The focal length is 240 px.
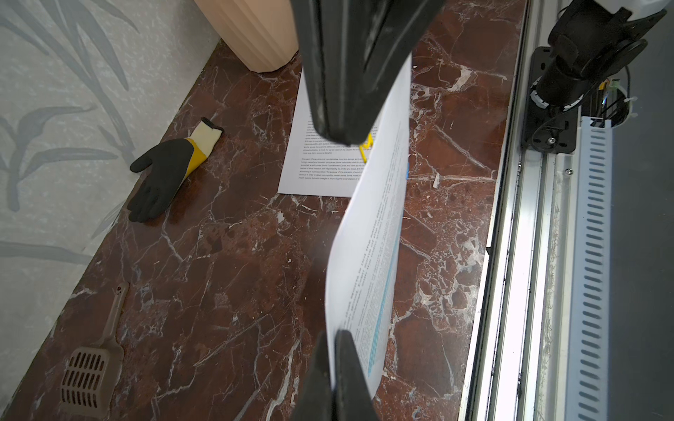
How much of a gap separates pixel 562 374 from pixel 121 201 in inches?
32.56

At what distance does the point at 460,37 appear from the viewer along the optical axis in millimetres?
486

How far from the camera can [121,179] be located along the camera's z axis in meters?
0.527

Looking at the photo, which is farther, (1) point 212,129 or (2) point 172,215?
(1) point 212,129

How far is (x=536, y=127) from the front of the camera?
377mm

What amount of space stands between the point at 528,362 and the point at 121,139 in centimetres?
81.1

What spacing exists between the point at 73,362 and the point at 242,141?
0.461 meters

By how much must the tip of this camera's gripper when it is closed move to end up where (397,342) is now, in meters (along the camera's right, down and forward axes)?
(0.088, 0.126, 0.240)

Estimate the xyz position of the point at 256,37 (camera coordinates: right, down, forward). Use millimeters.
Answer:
(-159, -320, 470)

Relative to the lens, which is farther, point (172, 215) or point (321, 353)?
point (172, 215)

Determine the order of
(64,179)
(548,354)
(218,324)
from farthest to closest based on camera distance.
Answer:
(64,179), (218,324), (548,354)

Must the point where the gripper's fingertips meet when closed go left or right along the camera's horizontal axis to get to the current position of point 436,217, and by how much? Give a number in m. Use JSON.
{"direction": "right", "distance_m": 0.161}

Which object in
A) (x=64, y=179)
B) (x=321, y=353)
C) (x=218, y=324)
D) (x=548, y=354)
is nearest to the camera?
(x=321, y=353)

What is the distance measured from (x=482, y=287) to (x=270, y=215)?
360mm

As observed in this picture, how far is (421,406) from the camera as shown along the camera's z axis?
307 mm

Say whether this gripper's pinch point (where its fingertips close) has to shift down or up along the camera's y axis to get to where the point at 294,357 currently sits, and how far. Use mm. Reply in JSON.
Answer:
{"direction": "down", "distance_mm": 158}

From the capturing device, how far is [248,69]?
572 millimetres

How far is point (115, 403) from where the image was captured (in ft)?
1.264

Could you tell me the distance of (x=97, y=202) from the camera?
49.6 cm

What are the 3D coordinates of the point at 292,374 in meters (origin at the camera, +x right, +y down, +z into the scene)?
(-0.064, 0.228, 0.348)

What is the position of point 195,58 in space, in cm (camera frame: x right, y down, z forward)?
(-37.0, -37.2, 62.2)

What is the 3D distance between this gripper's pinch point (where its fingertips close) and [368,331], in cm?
2.5

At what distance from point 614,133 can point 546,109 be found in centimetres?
10.1

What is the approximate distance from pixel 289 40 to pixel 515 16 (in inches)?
18.38

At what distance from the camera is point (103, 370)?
1.259 ft

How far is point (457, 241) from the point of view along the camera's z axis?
0.362 meters

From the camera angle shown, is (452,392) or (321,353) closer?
(321,353)
